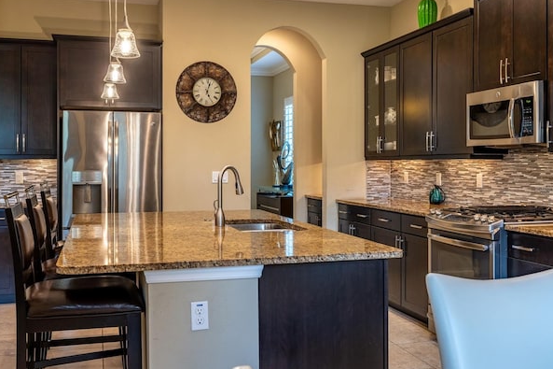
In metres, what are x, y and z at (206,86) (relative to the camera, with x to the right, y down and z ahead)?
(-0.68, -0.95, 5.36)

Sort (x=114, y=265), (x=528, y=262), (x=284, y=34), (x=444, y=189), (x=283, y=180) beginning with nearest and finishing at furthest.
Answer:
(x=114, y=265) < (x=528, y=262) < (x=444, y=189) < (x=284, y=34) < (x=283, y=180)

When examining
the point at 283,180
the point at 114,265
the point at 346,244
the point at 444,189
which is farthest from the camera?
the point at 283,180

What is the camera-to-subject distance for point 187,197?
5329mm

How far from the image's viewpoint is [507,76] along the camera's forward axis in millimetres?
3676

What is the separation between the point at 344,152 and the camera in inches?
229

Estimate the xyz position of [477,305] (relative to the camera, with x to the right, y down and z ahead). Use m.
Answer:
(0.49, 0.29, 1.34)

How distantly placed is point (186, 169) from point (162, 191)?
0.32 m

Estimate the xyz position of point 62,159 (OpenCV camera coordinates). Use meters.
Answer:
(-1.91, -0.22, 4.91)

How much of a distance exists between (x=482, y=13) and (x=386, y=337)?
2.63 m

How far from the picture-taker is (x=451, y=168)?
493 cm

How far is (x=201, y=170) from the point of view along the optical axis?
5.37 meters

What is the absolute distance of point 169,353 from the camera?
6.86 feet

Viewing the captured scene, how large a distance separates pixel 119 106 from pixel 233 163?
3.96ft

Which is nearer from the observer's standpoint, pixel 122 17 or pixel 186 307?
pixel 186 307

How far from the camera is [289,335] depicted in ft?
7.35

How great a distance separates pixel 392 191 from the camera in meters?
5.91

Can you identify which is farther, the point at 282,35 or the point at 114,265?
the point at 282,35

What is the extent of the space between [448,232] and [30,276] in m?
2.65

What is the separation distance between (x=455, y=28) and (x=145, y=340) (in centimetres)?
334

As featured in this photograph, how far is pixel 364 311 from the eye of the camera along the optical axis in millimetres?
2304

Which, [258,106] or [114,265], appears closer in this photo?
[114,265]

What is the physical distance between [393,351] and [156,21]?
4.05m
